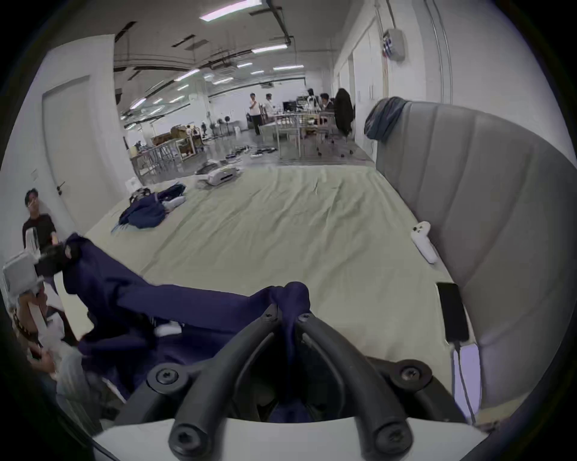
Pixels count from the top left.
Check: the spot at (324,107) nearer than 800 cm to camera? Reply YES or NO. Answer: YES.
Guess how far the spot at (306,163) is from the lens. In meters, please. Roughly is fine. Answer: 2.50
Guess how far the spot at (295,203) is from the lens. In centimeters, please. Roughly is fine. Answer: 60
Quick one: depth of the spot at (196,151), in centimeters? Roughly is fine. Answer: 486
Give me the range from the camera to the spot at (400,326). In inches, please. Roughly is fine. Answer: 9
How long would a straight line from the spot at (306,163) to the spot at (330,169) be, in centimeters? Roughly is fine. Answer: 180
